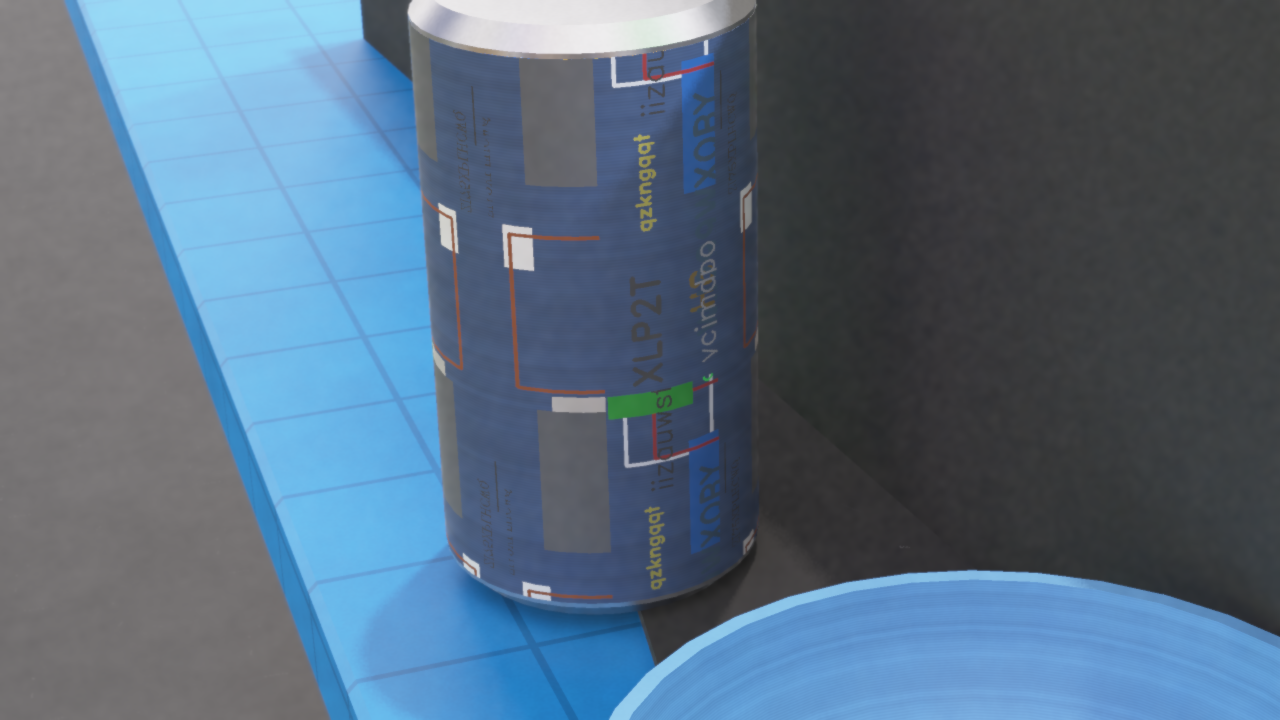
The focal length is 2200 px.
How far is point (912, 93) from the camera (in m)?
0.440
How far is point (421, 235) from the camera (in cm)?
63.9
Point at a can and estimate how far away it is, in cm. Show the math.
Position in the image: (592, 291)
Endpoints: (429, 307), (757, 306)
Apparent size = √((757 - 429)² + (307 - 306)²) = 328 px
Physical size ≈ 6.4 cm
Depth = focal length · physical size / apparent size = 2200 · 6.4 / 328 = 42.9 cm
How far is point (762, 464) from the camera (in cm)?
49.8
